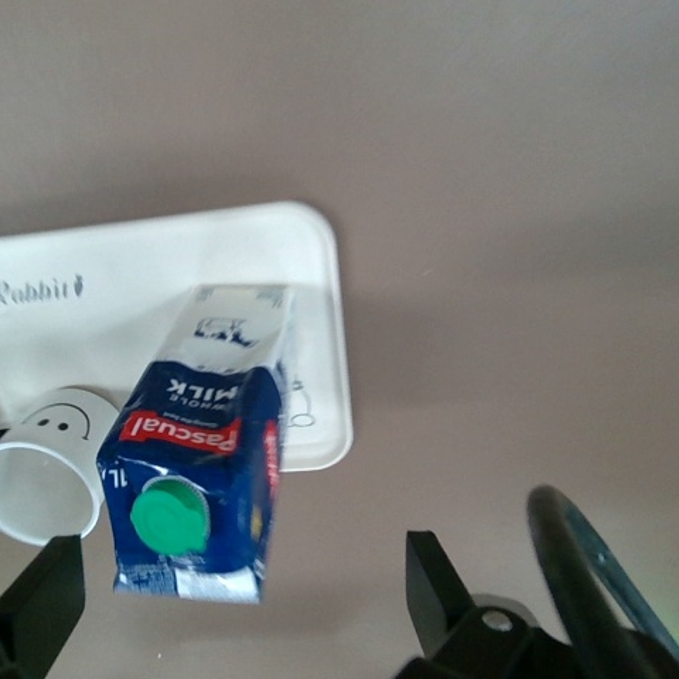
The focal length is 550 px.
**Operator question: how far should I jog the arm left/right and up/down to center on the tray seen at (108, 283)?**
Shift 11.7 cm to the left and 7.4 cm up.

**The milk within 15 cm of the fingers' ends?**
Yes.

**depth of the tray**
Looks like 41.4 cm.

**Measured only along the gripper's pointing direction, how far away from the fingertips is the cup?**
Estimated 26.6 cm.

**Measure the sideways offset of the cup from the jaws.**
Maybe 18.1 cm to the left.

